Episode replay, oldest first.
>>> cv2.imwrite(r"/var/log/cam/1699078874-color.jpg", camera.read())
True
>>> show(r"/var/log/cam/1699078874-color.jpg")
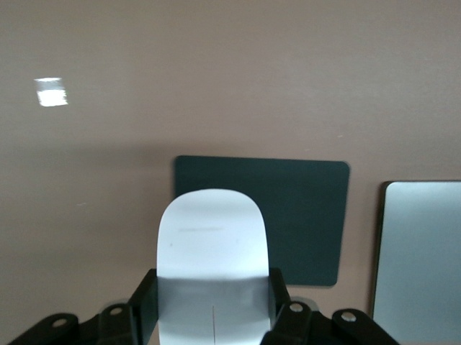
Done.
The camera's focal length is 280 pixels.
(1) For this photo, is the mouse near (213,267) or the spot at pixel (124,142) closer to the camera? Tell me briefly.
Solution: Looks like the mouse near (213,267).
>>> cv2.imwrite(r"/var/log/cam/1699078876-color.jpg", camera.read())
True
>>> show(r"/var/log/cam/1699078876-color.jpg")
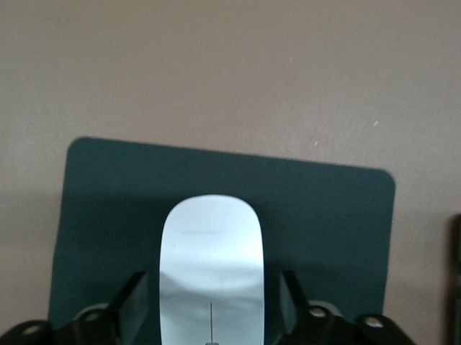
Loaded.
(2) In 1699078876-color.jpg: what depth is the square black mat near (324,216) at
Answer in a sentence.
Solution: It's 6.7 inches away.
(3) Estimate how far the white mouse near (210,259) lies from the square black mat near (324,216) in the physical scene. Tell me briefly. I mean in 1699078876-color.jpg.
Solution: Close to 2.9 inches.
